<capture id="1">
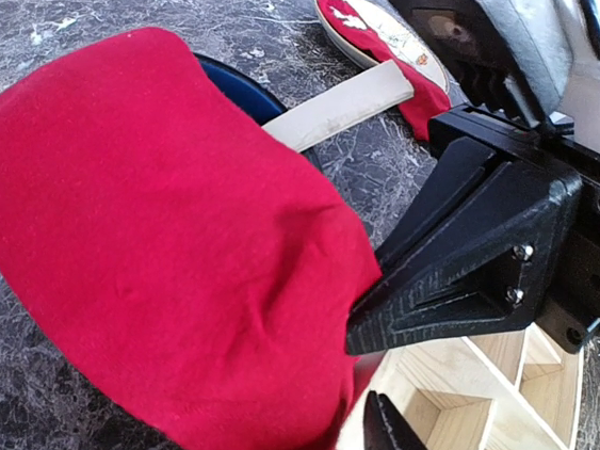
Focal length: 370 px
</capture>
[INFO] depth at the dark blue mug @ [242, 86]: 4.5 in
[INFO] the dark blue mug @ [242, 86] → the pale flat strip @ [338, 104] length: 1.3 in
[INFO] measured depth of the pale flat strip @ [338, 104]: 4.2 in
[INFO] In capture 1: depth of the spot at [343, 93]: 4.2 in
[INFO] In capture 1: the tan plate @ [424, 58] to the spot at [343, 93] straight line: 16.1 in
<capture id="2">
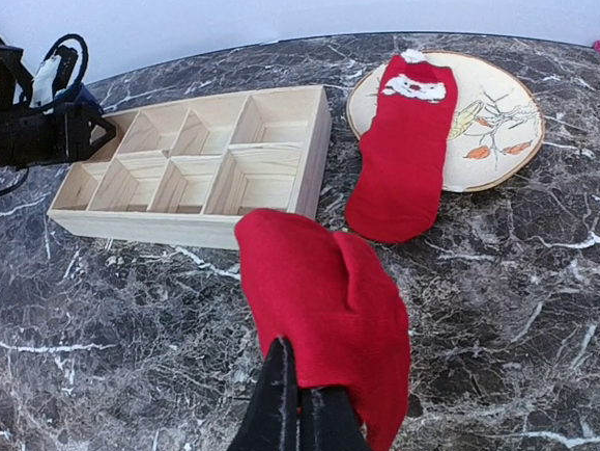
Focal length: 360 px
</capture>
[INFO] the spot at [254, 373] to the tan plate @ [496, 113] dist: 13.4 in
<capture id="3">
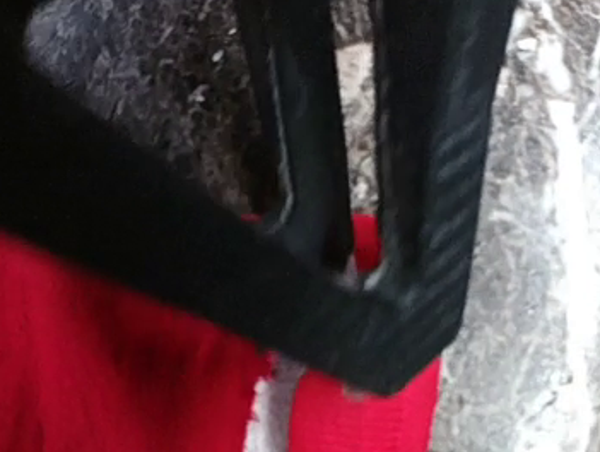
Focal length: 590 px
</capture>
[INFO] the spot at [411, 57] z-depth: 2.0 in
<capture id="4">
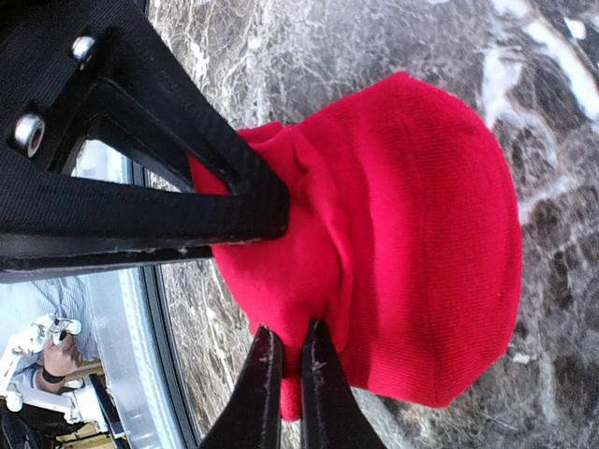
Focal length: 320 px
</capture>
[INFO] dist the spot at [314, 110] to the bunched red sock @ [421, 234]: 2.0 in
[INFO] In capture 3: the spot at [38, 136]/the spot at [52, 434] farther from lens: The spot at [52, 434]
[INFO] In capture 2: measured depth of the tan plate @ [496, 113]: 12.6 in
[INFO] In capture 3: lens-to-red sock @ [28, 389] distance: 4.1 in
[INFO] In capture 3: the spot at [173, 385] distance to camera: 3.9 in
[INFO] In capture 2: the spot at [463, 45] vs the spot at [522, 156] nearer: The spot at [522, 156]
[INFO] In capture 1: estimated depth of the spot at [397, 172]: 11.4 in
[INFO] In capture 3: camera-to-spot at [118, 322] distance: 4.1 in
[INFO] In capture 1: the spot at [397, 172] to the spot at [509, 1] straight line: 9.3 in
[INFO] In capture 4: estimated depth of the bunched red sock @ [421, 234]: 2.6 in
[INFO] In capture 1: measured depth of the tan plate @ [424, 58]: 17.3 in
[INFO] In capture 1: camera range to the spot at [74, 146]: 2.8 in
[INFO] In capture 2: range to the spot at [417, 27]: 18.2 in
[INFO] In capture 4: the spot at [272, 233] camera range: 3.1 in
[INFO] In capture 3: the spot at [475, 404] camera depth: 3.8 in
